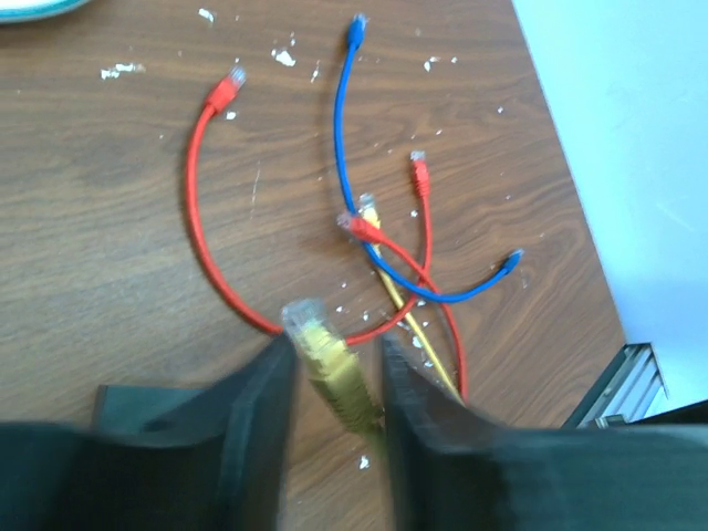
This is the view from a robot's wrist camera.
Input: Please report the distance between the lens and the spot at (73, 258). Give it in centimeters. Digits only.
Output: 22.7
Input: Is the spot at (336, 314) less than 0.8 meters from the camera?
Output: Yes
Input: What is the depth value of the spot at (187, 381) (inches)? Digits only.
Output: 9.9
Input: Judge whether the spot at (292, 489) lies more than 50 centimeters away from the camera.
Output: No
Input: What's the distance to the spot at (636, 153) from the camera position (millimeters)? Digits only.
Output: 626
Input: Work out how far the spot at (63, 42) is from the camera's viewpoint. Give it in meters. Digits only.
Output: 0.243
